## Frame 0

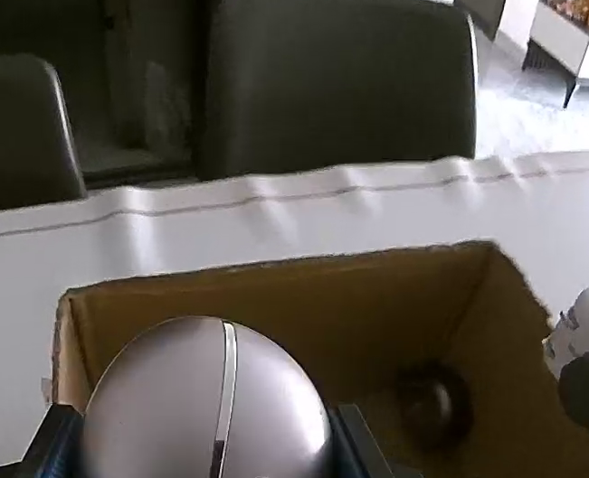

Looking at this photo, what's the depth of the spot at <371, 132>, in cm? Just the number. 74.6
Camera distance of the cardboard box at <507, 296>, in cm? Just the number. 29.3
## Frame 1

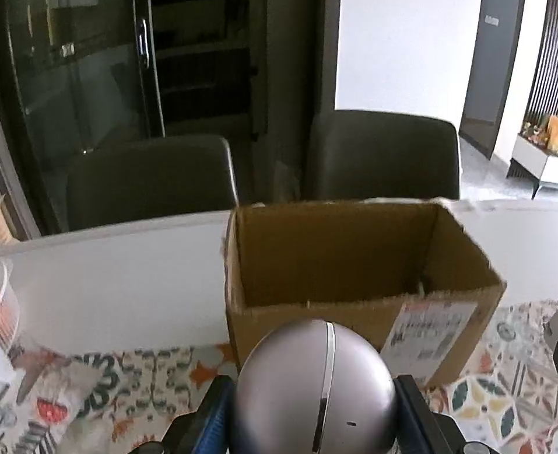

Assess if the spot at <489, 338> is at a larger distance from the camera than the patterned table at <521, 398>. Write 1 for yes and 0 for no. 1
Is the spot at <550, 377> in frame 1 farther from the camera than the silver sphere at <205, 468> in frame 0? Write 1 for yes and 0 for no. 1
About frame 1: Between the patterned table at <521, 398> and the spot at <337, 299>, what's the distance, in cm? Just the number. 26.9
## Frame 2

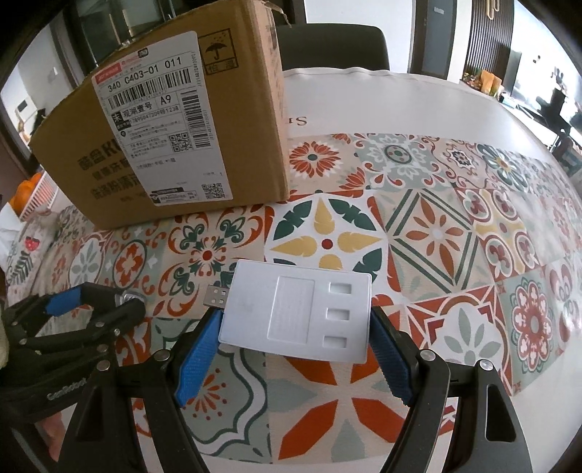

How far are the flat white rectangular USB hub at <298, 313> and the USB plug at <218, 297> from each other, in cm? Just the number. 4.4
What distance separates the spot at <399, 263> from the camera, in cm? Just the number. 14.7
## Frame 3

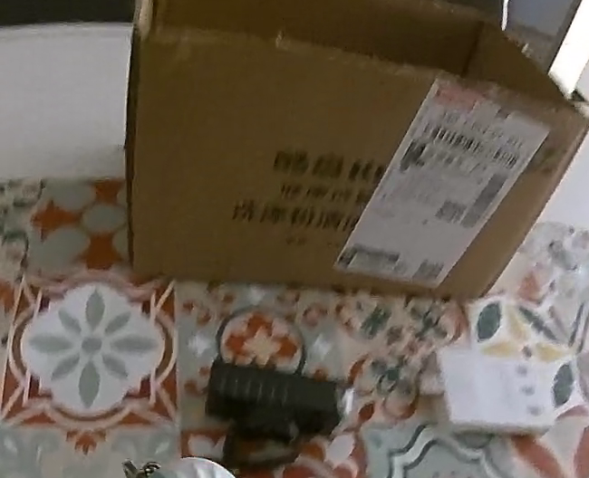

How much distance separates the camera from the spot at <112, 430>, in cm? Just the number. 24.8
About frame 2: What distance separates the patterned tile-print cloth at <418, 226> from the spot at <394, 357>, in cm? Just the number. 12.2
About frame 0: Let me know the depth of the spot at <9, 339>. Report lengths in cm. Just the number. 38.7
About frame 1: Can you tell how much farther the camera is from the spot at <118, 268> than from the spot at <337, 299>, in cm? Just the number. 9.3
